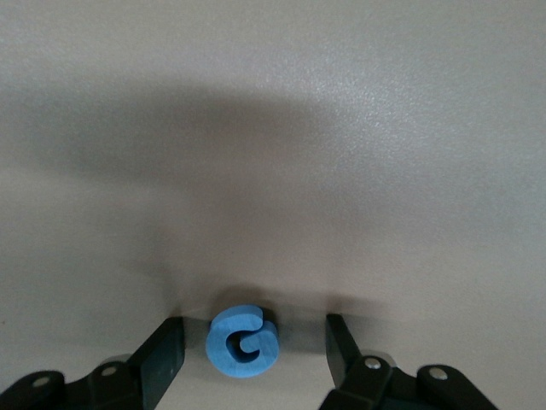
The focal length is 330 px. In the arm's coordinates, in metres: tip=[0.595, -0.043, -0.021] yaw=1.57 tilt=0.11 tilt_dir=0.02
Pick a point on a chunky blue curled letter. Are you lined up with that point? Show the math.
Chunky blue curled letter: at (242, 342)
Going straight down, the gripper lands at: (253, 326)
Offset right in the image ≈ -0.004 m
Offset up in the image ≈ 0.007 m, ignoring height (the point only appears below the landing spot because of the viewpoint)
Image right, in the arm's axes = (cos(yaw), sin(yaw)) = (cos(1.57), sin(1.57)) = (0.001, 1.000)
Image up, in the arm's axes = (-sin(yaw), cos(yaw)) = (-1.000, 0.001)
Move = offset right · image right + offset up · image up = -0.004 · (0.001, 1.000) + 0.007 · (-1.000, 0.001) = (-0.007, -0.004) m
Goal = tip + move = (0.595, -0.043) + (-0.007, -0.004) = (0.588, -0.047) m
Distance to move = √((-0.007)² + (-0.004)²) = 0.008 m
Lined up (within 0.02 m)? 0.008 < 0.02, so yes
